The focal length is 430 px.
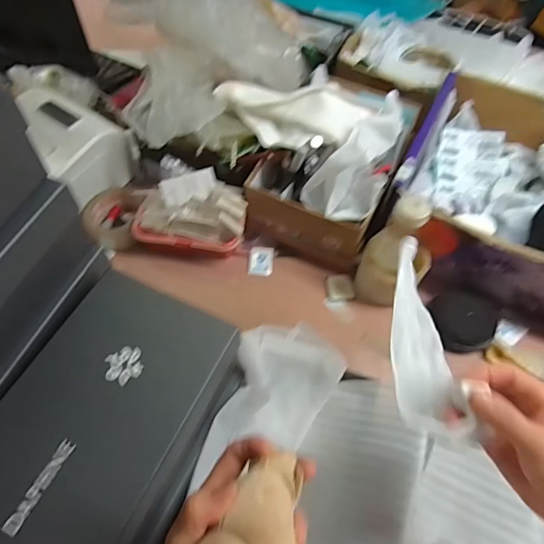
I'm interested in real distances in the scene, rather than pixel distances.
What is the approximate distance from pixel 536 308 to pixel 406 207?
0.27 meters

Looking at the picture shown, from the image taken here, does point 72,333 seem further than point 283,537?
Yes

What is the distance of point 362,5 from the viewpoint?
1.04 m

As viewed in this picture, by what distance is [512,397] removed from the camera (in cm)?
33.8

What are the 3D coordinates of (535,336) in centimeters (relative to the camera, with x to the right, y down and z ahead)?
(38.2, 9.3, 64.3)

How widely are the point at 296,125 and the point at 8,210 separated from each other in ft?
1.36

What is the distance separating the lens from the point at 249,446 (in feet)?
1.07

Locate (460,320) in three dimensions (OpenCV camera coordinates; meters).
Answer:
(0.270, 0.069, 0.631)

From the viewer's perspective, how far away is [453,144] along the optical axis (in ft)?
2.46

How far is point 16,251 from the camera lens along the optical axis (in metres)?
0.37

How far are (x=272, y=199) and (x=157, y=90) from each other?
24.1 cm

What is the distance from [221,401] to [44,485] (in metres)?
0.19

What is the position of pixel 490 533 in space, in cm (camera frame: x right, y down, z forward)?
(21.3, 25.5, 43.5)

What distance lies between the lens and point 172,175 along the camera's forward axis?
66.2 centimetres

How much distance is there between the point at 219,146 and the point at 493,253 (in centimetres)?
41.0

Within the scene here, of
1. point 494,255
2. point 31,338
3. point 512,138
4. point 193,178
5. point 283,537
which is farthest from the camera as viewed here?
point 512,138

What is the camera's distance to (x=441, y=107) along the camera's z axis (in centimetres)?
68.5

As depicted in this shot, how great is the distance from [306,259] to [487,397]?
15.59 inches

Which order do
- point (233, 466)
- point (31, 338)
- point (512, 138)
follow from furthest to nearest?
1. point (512, 138)
2. point (31, 338)
3. point (233, 466)

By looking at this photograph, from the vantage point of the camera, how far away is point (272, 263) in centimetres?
69.3

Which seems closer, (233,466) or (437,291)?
(233,466)

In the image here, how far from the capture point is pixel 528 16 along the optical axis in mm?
2177
